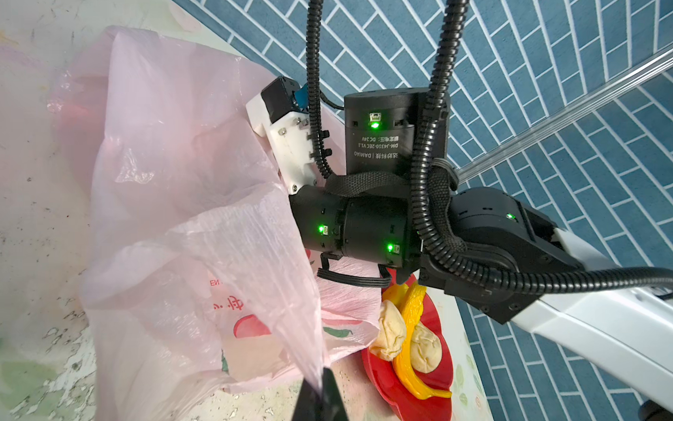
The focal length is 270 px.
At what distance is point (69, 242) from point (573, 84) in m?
1.04

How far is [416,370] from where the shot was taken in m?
0.45

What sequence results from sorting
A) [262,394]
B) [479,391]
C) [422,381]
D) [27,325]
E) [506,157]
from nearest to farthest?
1. [27,325]
2. [262,394]
3. [422,381]
4. [479,391]
5. [506,157]

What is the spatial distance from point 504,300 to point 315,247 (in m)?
0.14

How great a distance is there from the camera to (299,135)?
0.23 m

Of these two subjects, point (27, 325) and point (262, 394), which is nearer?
point (27, 325)

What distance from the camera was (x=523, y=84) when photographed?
2.387ft

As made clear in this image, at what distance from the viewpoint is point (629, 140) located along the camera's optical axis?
2.346 ft

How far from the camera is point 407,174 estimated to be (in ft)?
0.58

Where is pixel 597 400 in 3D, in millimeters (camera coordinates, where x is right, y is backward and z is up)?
(565, -594, -384)

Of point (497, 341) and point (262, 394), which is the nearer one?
point (262, 394)

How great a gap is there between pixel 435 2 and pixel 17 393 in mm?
740

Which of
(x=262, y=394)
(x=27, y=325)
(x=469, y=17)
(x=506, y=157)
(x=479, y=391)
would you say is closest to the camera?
(x=27, y=325)

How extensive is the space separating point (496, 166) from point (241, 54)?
821 mm

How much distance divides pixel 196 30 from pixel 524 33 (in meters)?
0.66

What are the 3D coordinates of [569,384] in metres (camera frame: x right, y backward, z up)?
(0.538, -0.632, -0.377)

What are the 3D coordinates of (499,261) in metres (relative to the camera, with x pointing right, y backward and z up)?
(0.098, -0.167, -0.030)

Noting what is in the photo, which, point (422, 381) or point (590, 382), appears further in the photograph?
point (590, 382)

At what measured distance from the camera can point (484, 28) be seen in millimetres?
600

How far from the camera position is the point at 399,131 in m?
0.17

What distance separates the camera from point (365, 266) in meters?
0.23

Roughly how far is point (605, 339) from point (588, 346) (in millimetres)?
10

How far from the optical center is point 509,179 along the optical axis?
876mm
